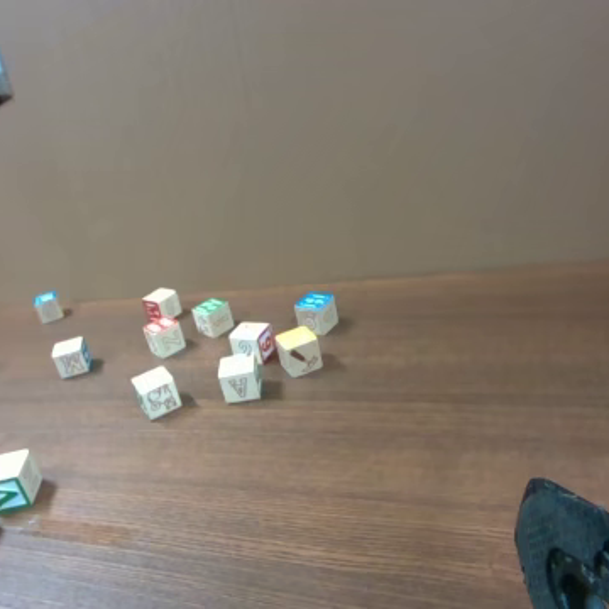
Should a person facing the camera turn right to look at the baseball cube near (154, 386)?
yes
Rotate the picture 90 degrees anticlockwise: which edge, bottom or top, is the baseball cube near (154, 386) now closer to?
bottom
